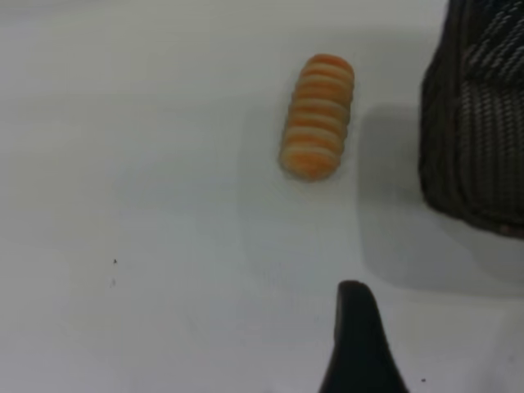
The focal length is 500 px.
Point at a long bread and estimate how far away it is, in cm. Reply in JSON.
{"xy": [317, 116], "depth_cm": 51.3}
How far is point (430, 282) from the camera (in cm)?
49.1
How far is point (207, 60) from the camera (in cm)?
57.7
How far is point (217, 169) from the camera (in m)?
0.521
